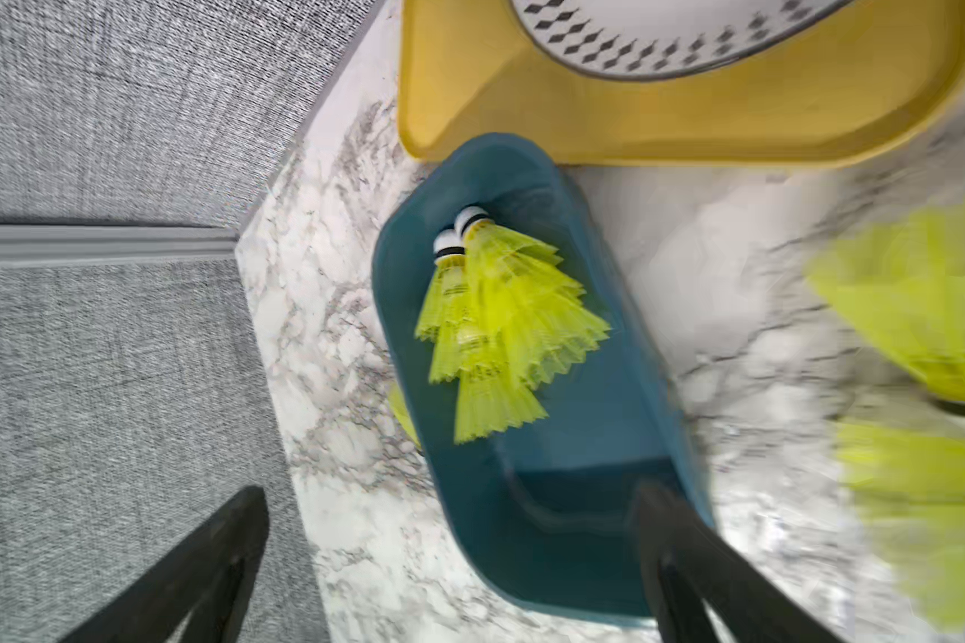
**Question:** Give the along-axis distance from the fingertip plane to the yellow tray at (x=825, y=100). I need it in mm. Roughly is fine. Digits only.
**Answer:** 118

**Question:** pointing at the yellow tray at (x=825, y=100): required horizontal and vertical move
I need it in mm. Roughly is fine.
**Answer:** right: 161 and up: 86

